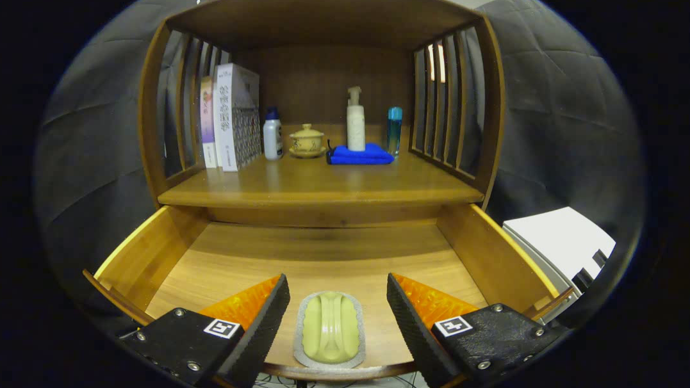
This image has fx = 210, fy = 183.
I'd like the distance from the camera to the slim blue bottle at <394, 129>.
47.8 cm
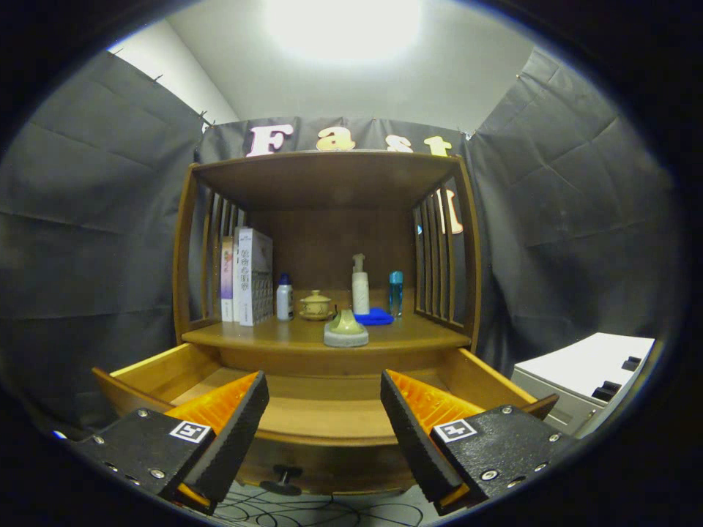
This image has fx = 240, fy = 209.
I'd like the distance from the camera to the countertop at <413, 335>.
42.7 cm
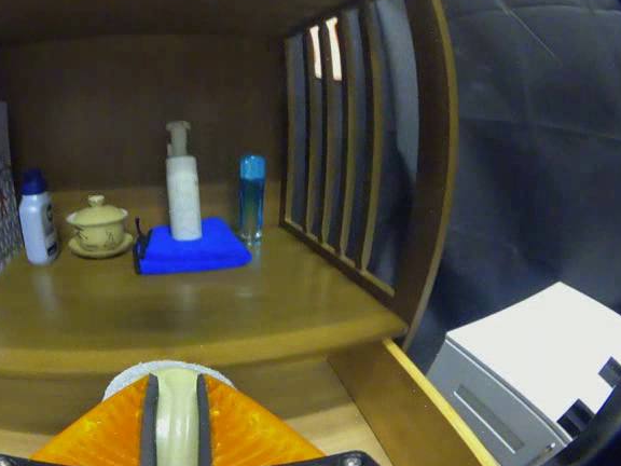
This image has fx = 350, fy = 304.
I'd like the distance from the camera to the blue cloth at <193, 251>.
40.0 cm
